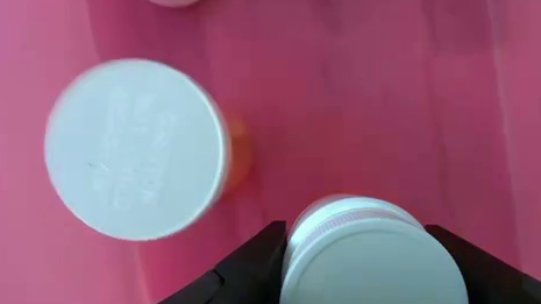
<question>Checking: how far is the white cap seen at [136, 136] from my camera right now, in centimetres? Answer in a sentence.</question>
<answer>In this image, the depth of the white cap seen at [136, 136] is roughly 9.3 cm.</answer>
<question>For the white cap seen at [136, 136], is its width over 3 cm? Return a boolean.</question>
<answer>true</answer>
